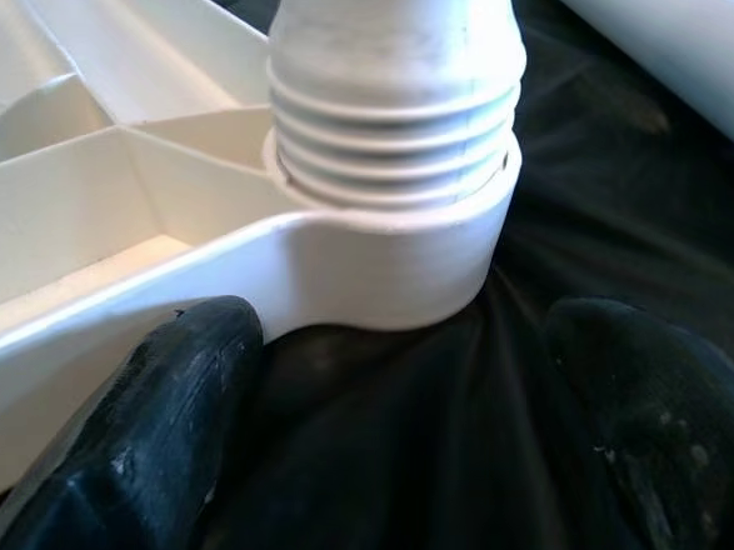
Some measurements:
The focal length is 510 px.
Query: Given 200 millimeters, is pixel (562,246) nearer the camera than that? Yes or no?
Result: yes
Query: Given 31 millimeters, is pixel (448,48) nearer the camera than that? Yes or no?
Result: no
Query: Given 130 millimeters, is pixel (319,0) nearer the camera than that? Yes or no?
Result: yes
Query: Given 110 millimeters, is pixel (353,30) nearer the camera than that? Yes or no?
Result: yes
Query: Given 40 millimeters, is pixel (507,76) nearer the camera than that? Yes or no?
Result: no
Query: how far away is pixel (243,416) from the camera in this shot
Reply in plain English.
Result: Looking through the camera, pixel (243,416) is about 9.4 centimeters away.
